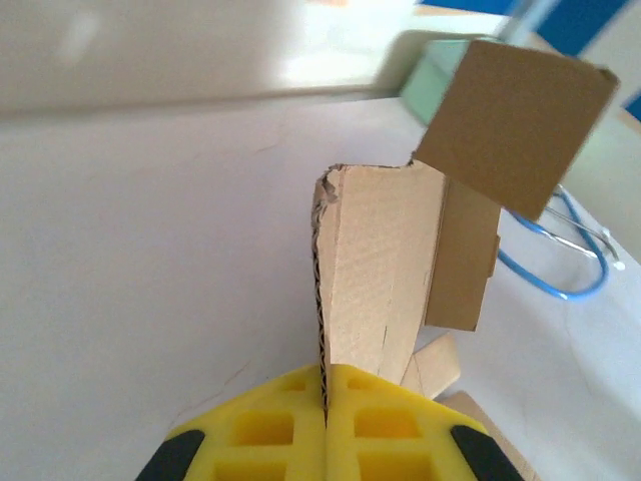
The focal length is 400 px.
Using depth, how far is the spot at pixel <574, 375> from the spot at pixel <43, 197>? Answer in a sentence. It's about 55.2 cm.
Check which of the spot at pixel <130, 118> and the spot at pixel <301, 58> is farther from the camera. Answer in a sentence. The spot at pixel <301, 58> is further away.
Along the viewing direction, how far away is the spot at pixel <574, 375>? Tell me briefly. Roughly 42.7 cm from the viewpoint.
Find the real distance, not the image one, between the spot at pixel <130, 118> and the spot at pixel <144, 332>. Tell me briefly. Estimated: 25.3 cm.
At what distance from the camera does the spot at pixel <43, 197> appear? Answer in a sentence. I'd say 32.8 cm.
Check whether the distance from the camera to the spot at pixel <39, 155> is below 50 cm. Write 1 for yes and 0 for no. 1
